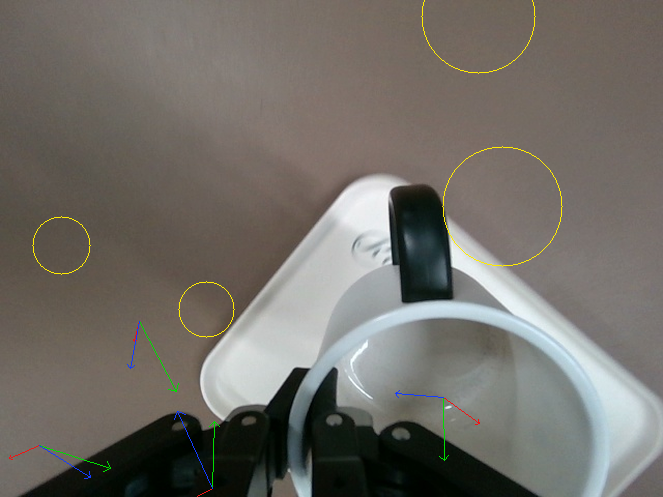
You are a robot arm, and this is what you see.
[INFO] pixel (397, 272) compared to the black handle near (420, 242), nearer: The black handle near (420, 242)
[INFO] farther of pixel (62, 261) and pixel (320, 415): Pixel (62, 261)
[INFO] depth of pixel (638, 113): 0.285 meters
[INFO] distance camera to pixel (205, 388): 0.297 meters
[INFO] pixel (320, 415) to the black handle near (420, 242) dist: 0.062 meters
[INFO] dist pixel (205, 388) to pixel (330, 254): 0.137 meters
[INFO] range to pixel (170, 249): 0.300 meters
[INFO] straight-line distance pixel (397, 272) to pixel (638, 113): 0.248 meters
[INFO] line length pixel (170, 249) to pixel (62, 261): 0.084 meters
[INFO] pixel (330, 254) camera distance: 0.294 meters
